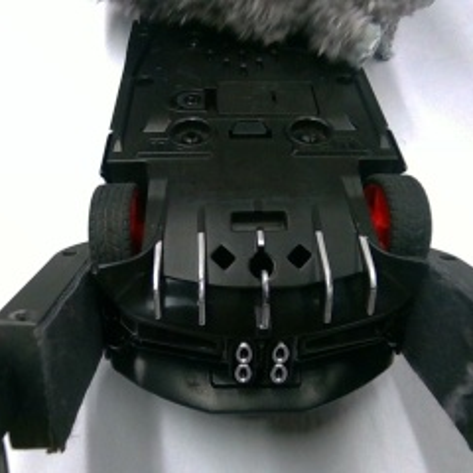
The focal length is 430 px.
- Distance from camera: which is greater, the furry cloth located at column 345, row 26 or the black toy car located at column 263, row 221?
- the furry cloth
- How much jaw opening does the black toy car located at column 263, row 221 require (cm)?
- 6.3 cm
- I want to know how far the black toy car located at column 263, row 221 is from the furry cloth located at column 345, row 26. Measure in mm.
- 67 mm
